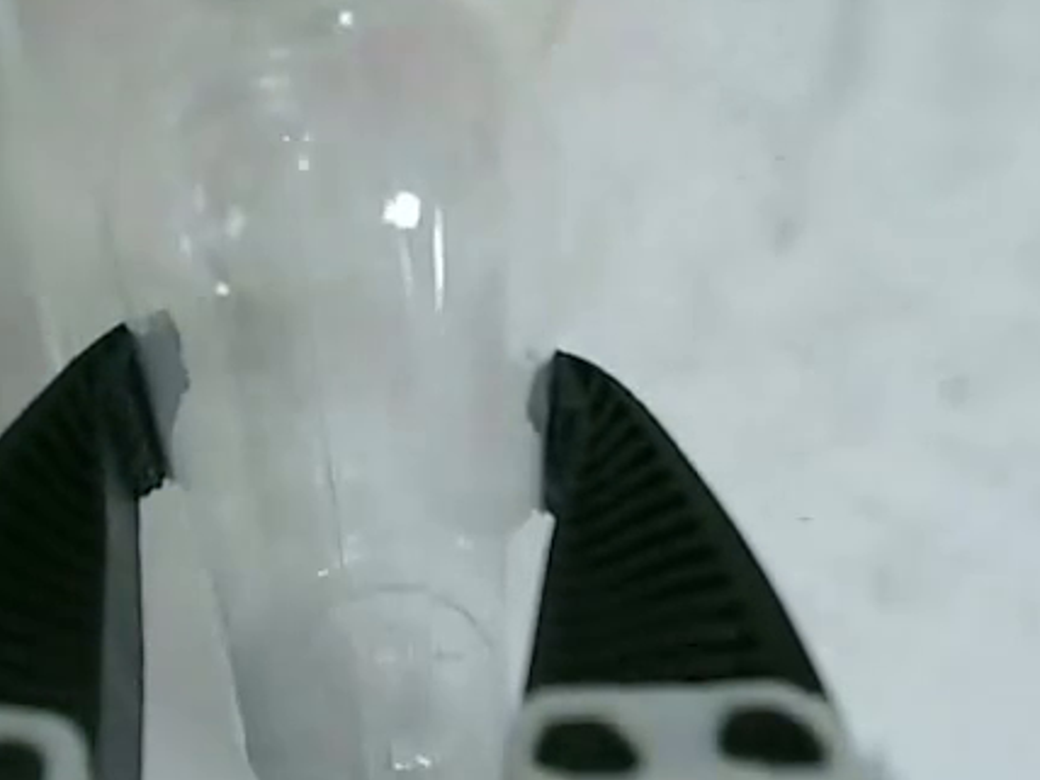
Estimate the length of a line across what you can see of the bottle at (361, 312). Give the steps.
True span ~ 5.1 cm
Edge pixels: (176, 330), (505, 299)
Span in pixels = sqrt((505 - 176)**2 + (330 - 299)**2) = 330 px
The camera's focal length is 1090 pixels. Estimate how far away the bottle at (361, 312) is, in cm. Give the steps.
Distance = focal length * true span / span in pixels = 1090 * 5.1 / 330 = 16.8 cm
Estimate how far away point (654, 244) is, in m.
0.168
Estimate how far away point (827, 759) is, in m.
0.074
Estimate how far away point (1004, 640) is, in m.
0.205
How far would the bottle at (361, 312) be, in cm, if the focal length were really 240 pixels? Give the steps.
Distance = focal length * true span / span in pixels = 240 * 5.1 / 330 = 3.7 cm
